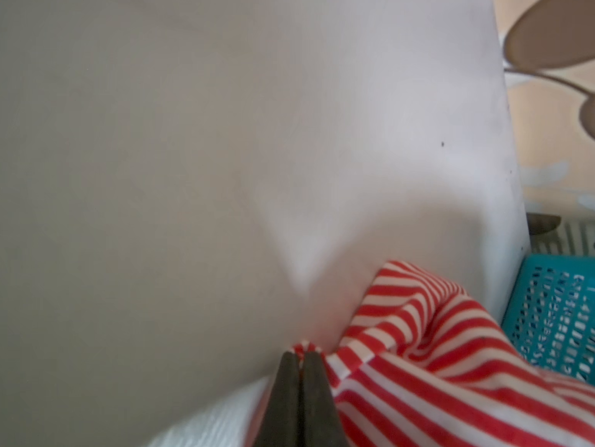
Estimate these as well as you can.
Q: Does the spot at <405, 345> fall at a range of less than 0.07 metres from the camera? Yes or no?
A: no
Q: Does the spot at <488, 389> fall at a range of less than 0.038 metres from the camera? Yes or no?
A: no
Q: Does the spot at <209, 355> fall at a range of less than 0.1 metres from the camera? Yes or no?
A: yes
Q: Does the spot at <248, 209> fall at a range of less than 0.04 metres from the camera? Yes or no?
A: no
Q: Does the spot at <242, 325> fall at a range of less than 0.038 metres from the camera? Yes or no?
A: no
